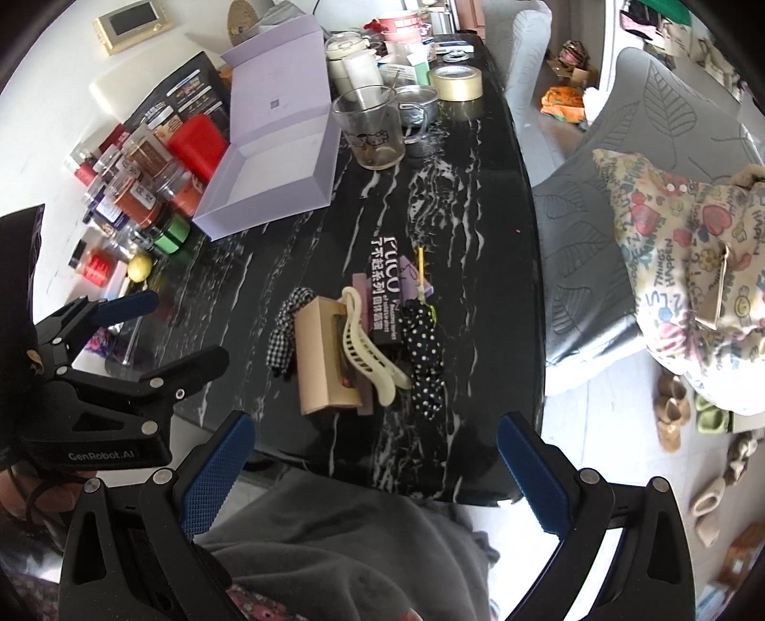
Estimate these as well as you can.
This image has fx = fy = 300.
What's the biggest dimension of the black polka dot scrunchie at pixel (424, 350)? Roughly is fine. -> Somewhere around 10cm.
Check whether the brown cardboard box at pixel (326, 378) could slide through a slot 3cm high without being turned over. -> no
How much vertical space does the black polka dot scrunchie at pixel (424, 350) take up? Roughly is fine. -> I'd say 5cm.
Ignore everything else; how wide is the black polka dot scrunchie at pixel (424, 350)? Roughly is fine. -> Approximately 3cm.
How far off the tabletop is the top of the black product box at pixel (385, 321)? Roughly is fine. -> Its top is 4cm up.
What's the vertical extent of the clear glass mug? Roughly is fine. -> It stands 11cm high.
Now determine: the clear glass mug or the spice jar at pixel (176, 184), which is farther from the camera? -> The spice jar is more distant.
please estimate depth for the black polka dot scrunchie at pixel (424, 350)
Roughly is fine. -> The camera is 24cm from the black polka dot scrunchie at pixel (424, 350).
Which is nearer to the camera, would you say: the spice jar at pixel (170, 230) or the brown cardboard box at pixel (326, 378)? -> The brown cardboard box sits closer.
